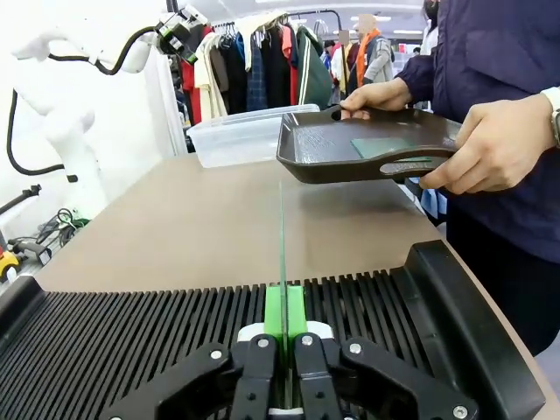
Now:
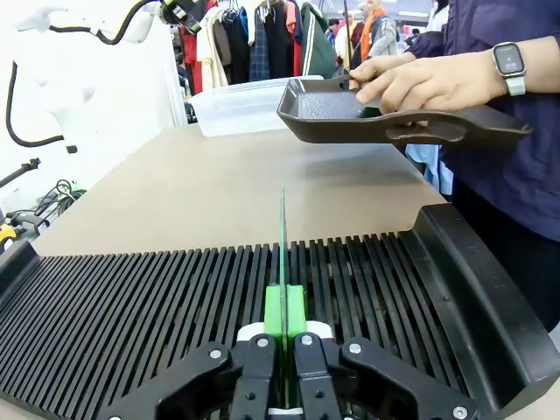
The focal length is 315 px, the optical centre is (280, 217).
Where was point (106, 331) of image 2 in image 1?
[112, 368]
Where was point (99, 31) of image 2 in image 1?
[97, 60]
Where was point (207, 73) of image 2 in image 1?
[205, 100]
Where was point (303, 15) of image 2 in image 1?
[298, 39]
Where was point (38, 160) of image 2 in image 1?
[38, 186]
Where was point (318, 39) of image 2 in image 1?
[314, 64]
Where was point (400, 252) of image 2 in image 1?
[391, 290]
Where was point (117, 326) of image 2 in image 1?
[123, 364]
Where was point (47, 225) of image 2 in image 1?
[49, 254]
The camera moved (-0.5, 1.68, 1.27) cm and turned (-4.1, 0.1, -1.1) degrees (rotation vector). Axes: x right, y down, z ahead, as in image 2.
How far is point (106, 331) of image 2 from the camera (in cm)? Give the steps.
In image 1: (112, 368)
Lens distortion: too large to triangulate
Estimated depth ≈ 19.7 cm
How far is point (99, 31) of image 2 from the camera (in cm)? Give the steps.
In image 1: (97, 60)
Lens distortion: too large to triangulate
Estimated depth ≈ 72.3 cm
